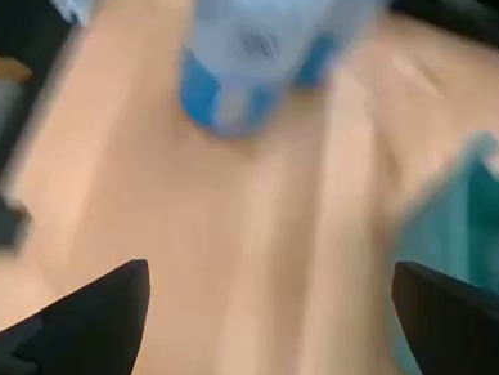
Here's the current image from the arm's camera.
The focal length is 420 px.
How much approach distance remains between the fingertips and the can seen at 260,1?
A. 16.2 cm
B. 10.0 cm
B

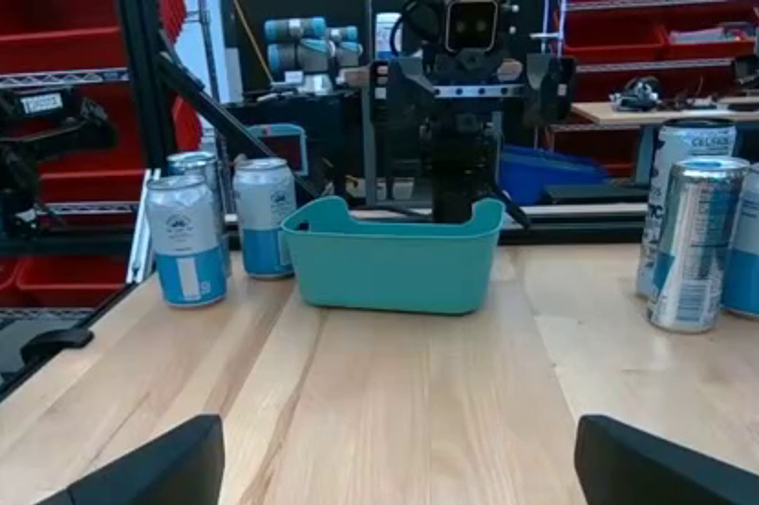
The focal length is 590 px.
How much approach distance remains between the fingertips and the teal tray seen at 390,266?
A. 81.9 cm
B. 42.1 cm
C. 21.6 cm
B

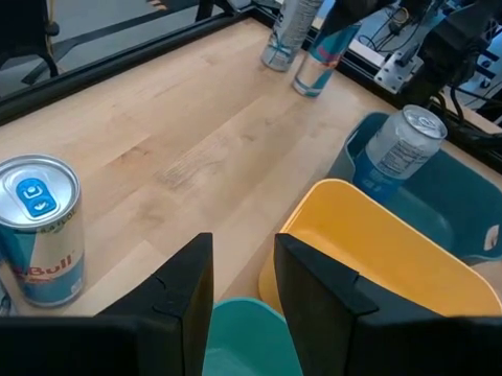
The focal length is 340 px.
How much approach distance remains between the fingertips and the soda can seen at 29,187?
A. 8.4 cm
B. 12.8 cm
A

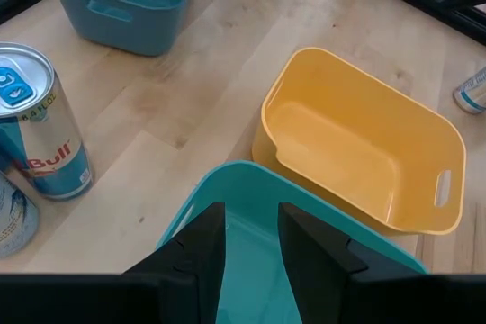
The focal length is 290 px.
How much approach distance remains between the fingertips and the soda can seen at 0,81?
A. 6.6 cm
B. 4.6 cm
A

